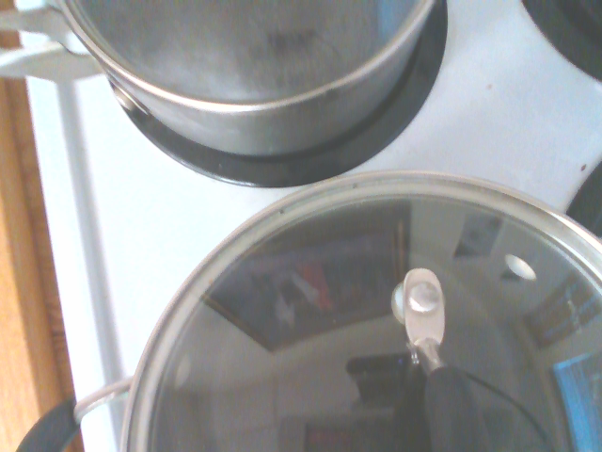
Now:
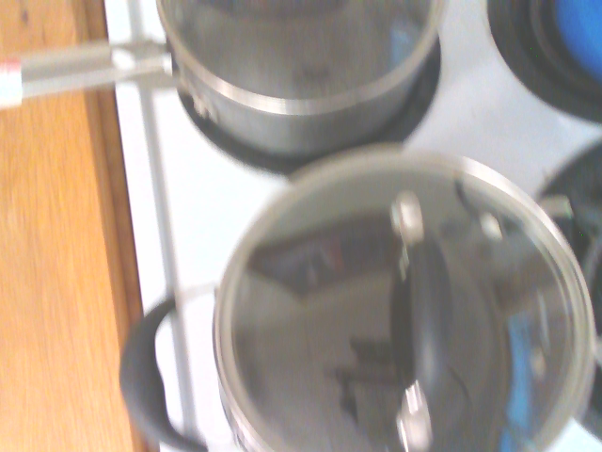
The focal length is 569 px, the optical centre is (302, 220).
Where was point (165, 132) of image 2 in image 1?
[89, 127]
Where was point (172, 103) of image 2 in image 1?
[97, 88]
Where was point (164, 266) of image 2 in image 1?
[97, 304]
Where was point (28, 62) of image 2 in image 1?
out of view
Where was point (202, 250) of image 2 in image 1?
[146, 279]
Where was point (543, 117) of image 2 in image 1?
[580, 88]
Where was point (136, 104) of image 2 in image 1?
[49, 93]
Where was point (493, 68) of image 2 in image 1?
[515, 24]
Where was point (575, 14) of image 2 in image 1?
out of view
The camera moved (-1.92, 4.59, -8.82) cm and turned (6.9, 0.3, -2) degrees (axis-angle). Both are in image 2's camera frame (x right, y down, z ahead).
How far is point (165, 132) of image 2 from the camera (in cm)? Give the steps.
Same point in image 1: (89, 127)
Lens distortion: small
Corrected for the turn = (89, 127) rotated by (-6.9, -0.3, 2) degrees = (91, 189)
Shift in x = 91 - 165 = -74 px
Pixels from centre = 91 - 302 = -211 px
Depth = (focal length * move right - pixels from centre * move ahead) / shift = (569 * (-1.92) - (-211) * (-8.82)) / (-74) = (-1092.48 - 1861.02) / (-74) = -2953.5 / (-74) = 39.9 cm
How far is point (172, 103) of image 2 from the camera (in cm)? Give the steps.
Same point in image 1: (97, 88)
Lens distortion: small
Corrected for the turn = (97, 88) rotated by (-6.9, -0.3, 2) degrees = (101, 151)
Shift in x = 101 - 172 = -71 px
Pixels from centre = 101 - 302 = -201 px
Depth = (focal length * move right - pixels from centre * move ahead) / shift = (569 * (-1.92) - (-201) * (-8.82)) / (-71) = (-1092.48 - 1772.82) / (-71) = -2865.3 / (-71) = 40.4 cm
